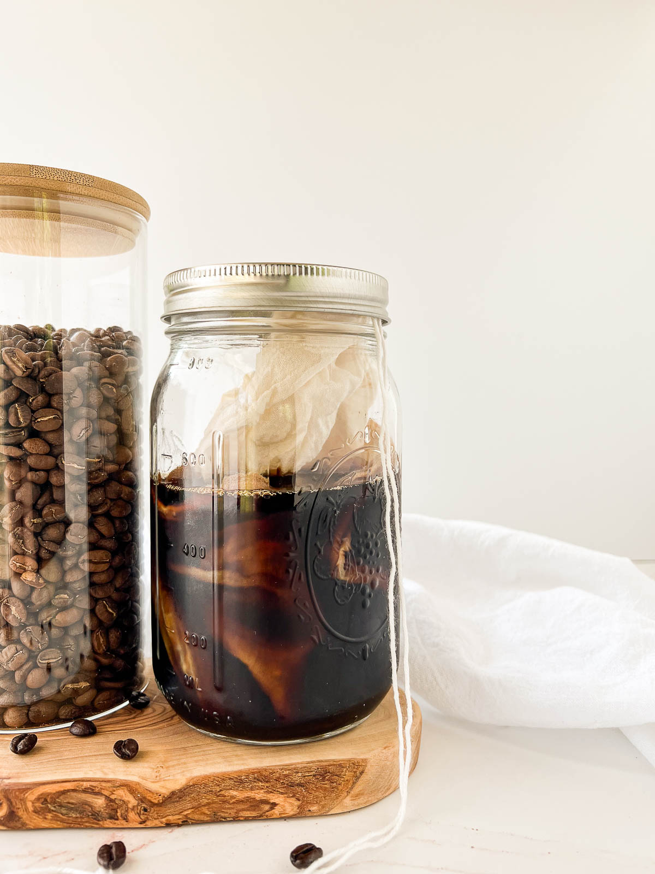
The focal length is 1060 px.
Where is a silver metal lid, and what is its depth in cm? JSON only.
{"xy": [275, 289], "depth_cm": 39.9}
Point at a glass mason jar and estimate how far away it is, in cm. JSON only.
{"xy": [270, 502], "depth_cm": 40.6}
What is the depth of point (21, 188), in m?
0.414
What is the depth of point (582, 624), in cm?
52.8
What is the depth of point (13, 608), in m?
0.422
